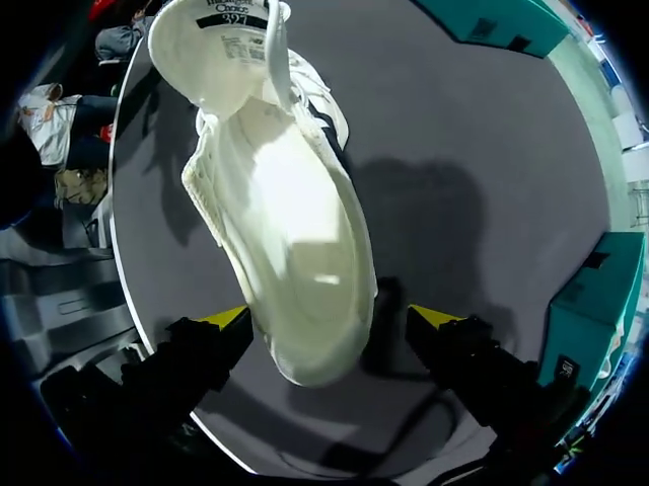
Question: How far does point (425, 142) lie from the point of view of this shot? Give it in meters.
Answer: around 0.186 meters

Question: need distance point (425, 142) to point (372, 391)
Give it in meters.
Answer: around 0.277 meters

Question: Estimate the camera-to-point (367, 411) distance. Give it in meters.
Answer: around 0.196 meters

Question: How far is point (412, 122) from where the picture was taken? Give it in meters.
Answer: around 0.186 meters

